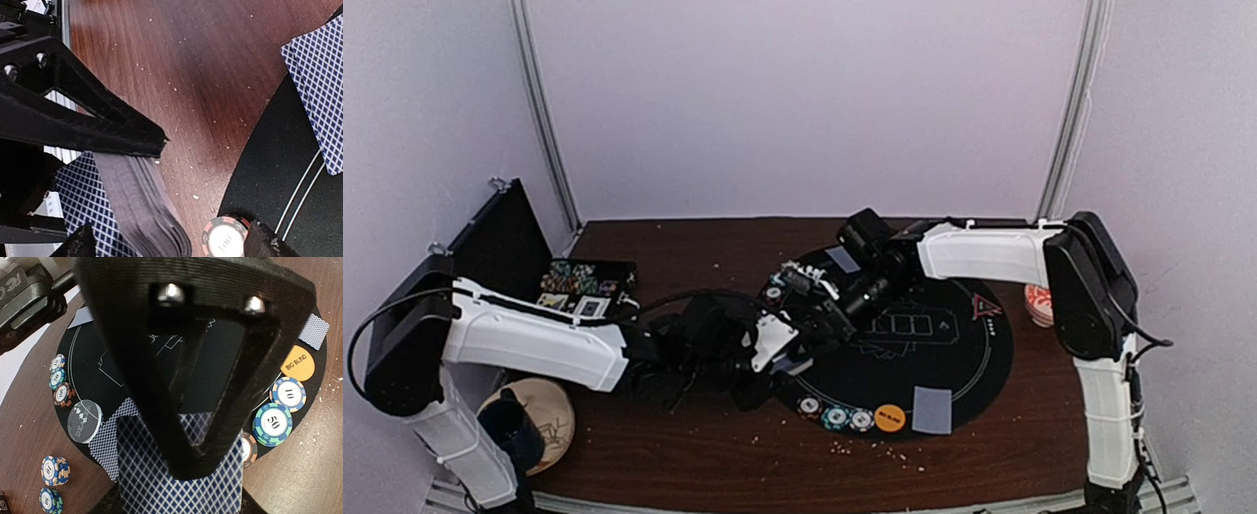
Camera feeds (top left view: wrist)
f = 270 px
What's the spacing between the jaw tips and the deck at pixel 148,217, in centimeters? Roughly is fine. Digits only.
3
